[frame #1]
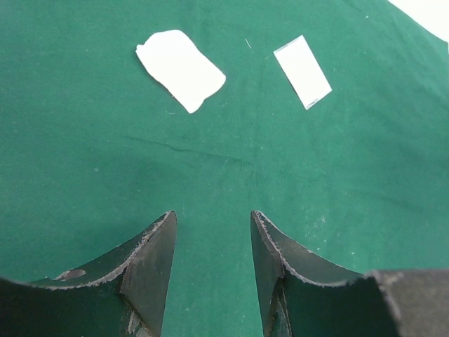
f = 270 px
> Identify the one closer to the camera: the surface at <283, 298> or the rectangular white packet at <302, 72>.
The closer one is the surface at <283, 298>.
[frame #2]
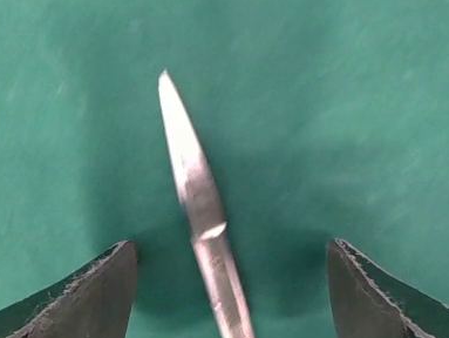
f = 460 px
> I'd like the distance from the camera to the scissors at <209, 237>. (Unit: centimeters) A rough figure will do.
15 centimetres, roughly.
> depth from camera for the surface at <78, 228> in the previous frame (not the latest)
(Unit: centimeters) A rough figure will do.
Looks like 18 centimetres.
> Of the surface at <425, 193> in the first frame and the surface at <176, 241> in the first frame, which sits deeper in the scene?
Probably the surface at <425, 193> in the first frame.
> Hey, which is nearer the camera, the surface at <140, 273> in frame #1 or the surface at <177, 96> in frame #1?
Should be the surface at <140, 273> in frame #1.
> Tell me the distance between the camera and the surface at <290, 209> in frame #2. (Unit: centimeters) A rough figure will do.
Roughly 15 centimetres from the viewpoint.
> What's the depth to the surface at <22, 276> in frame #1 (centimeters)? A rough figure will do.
The depth is 17 centimetres.
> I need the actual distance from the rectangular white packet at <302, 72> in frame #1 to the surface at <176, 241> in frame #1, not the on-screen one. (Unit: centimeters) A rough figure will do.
About 23 centimetres.
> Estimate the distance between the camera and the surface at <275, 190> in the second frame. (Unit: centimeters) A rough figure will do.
Maybe 15 centimetres.
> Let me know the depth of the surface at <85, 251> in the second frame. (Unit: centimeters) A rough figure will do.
The surface at <85, 251> in the second frame sits about 16 centimetres away.
